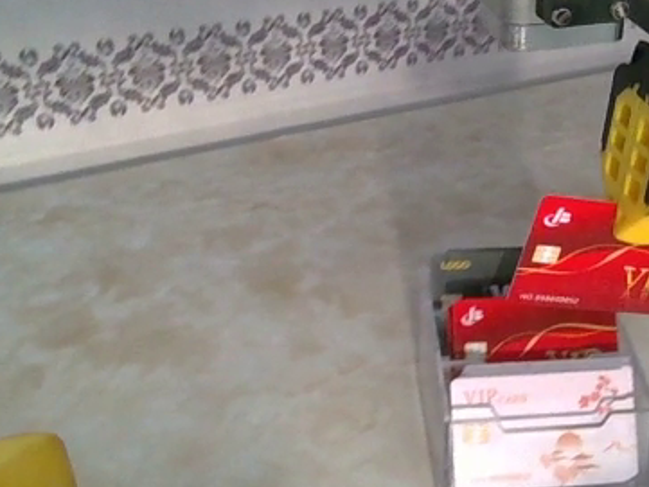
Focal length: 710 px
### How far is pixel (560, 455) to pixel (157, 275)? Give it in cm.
roughly 29 centimeters

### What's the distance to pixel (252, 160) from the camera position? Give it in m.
roughly 0.64 meters

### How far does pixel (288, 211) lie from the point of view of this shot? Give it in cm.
roughly 57 centimeters

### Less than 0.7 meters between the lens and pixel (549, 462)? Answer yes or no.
yes

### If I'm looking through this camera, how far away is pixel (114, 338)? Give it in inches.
roughly 18 inches

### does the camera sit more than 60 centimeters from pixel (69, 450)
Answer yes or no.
no

